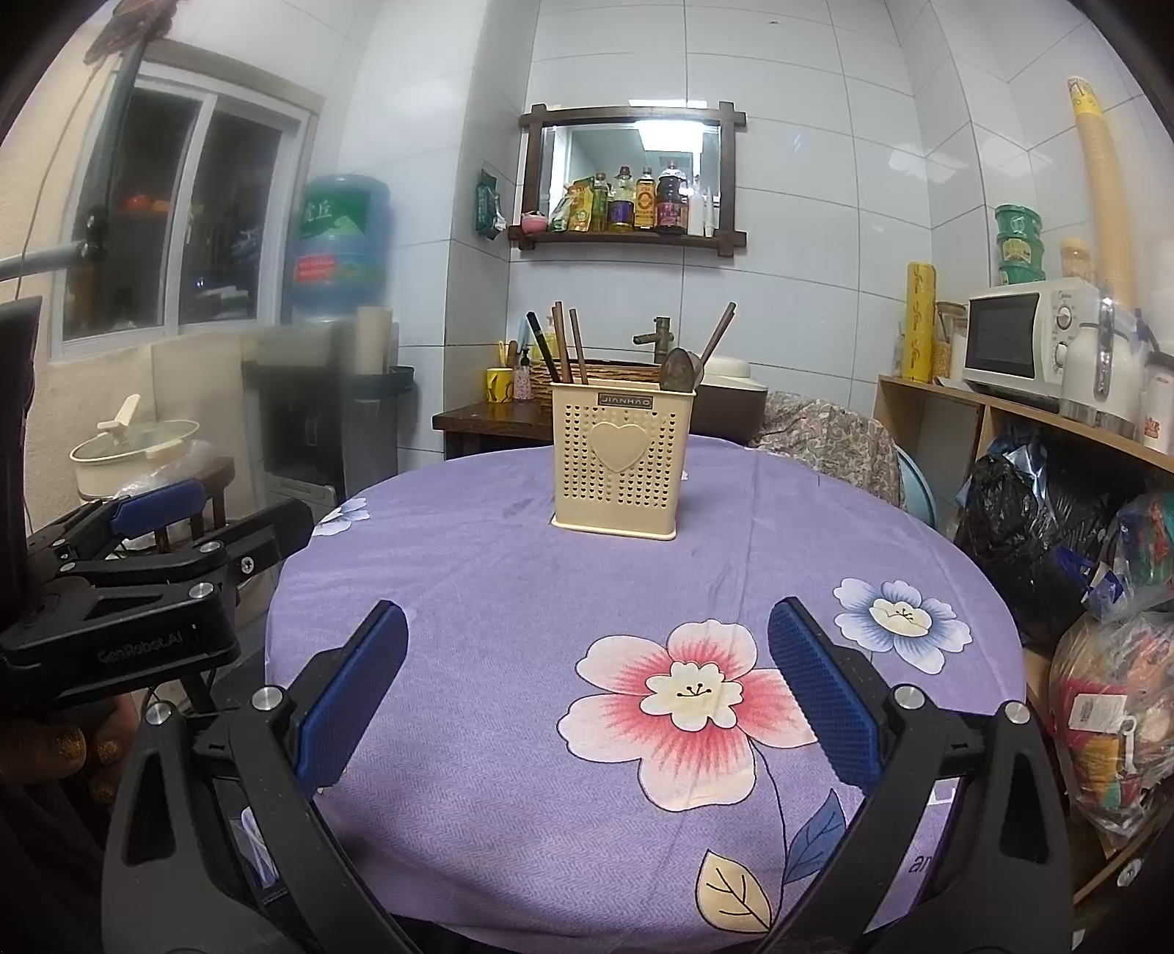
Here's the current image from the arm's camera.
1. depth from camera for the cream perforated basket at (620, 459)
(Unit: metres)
About 0.448 m.
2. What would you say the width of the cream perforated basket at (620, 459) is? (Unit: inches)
About 5.1 in.
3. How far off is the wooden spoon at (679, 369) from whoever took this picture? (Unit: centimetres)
About 42.9 cm.
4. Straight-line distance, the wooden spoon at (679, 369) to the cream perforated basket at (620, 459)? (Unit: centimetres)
About 10.6 cm.
